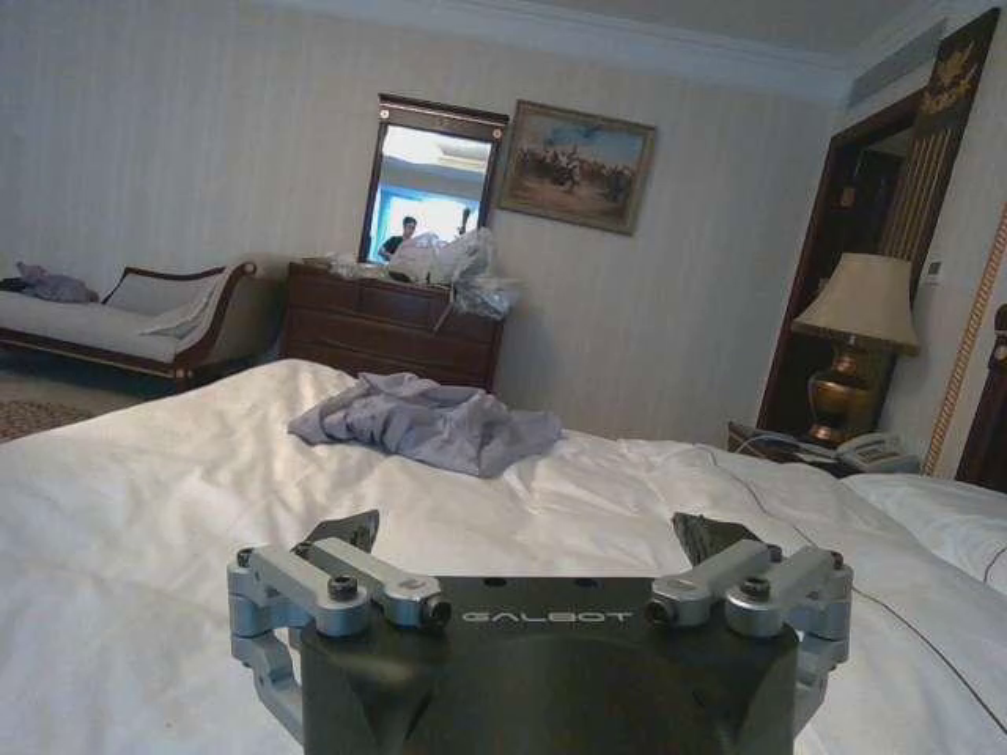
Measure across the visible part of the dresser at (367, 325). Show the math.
True size ≈ 112.8 cm
Opposite edges: (286, 311), (497, 348)
Apparent size = √((497 − 286)² + (348 − 311)²) = 214 px
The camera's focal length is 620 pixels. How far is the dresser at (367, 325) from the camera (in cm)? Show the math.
Distance = focal length × true size ÷ apparent size = 620 × 112.8 ÷ 214 = 326.8 cm
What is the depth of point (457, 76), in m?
3.51
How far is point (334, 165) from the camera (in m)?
3.62
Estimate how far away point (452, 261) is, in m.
3.25
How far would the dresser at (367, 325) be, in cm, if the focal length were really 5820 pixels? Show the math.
Distance = focal length × true size ÷ apparent size = 5820 × 112.8 ÷ 214 = 3067.7 cm
